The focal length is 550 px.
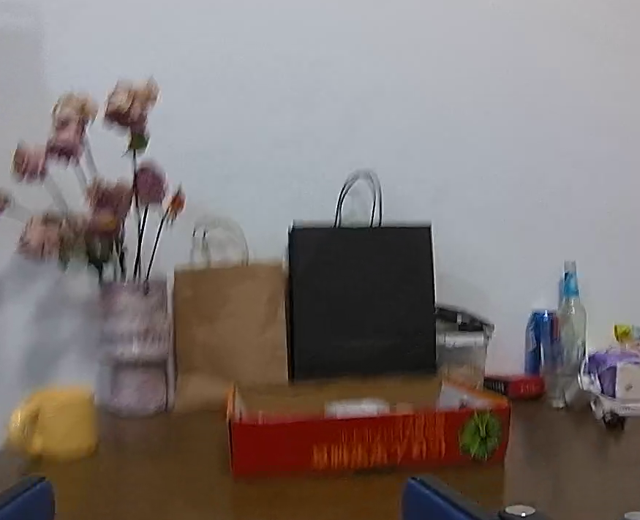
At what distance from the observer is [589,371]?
910 millimetres

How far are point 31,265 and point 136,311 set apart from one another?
0.991ft

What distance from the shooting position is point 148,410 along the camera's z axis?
0.898m

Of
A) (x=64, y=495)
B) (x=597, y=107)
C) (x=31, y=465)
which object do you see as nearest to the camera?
(x=64, y=495)

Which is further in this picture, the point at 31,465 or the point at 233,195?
the point at 233,195

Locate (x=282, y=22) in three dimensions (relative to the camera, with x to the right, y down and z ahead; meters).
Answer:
(-0.062, -0.513, 1.096)

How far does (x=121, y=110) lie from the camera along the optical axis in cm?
72.7

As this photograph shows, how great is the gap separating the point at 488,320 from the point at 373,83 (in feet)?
1.764

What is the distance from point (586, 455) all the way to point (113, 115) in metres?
0.791

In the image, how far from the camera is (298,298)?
3.105 ft

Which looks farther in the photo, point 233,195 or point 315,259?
point 233,195

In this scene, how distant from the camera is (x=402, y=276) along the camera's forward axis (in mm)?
964

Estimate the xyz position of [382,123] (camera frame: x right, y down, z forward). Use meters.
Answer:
(0.134, -0.282, 1.098)

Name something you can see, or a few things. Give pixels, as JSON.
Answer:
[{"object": "clear bottle", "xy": [571, 333]}]

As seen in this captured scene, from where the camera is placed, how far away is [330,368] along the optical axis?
0.937m

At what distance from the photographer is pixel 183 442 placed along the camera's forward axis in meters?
0.708

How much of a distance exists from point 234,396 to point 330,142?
59.3 cm

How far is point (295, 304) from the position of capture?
945 mm
